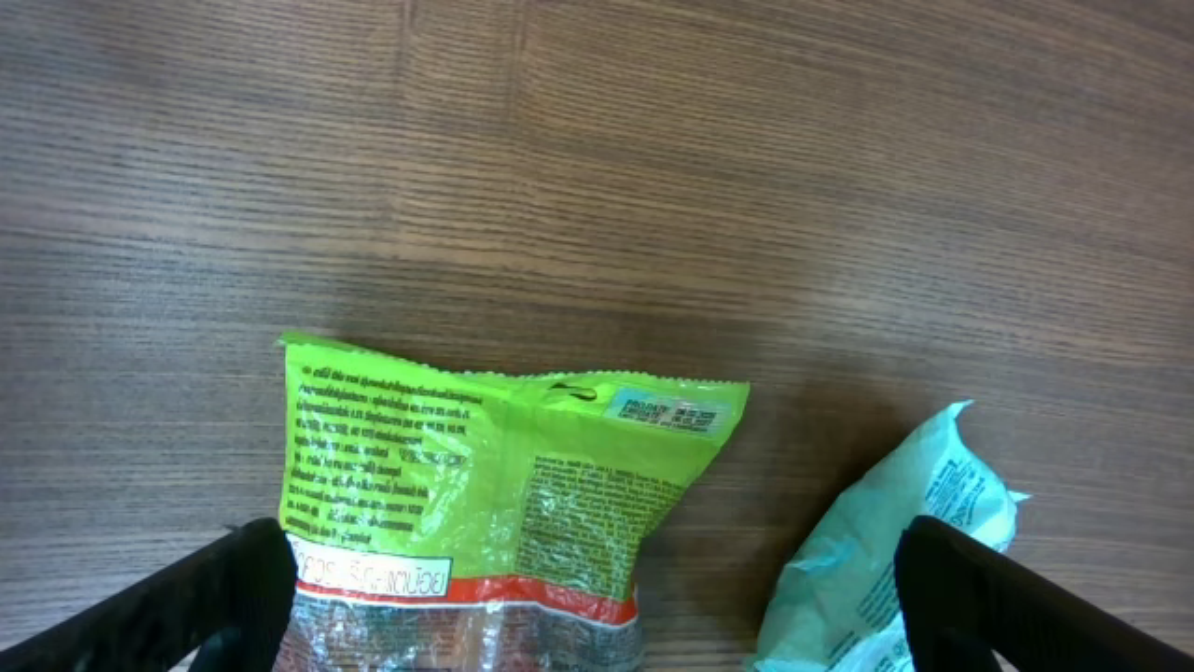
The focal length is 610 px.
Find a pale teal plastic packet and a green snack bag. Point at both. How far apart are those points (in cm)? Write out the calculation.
Pale teal plastic packet: at (834, 622), depth ≈ 21.4 cm
Green snack bag: at (482, 486), depth ≈ 17.9 cm
Offset in the image plane ≈ 13.2 cm
Depth offset = 21.4 − 17.9 = 3.5 cm
Total distance = √(offset in the image plane² + depth offset²) = √(13.2² + 3.5²) = 13.7 cm
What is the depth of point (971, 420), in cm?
26.2
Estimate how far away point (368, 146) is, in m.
0.195
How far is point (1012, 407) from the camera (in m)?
0.267
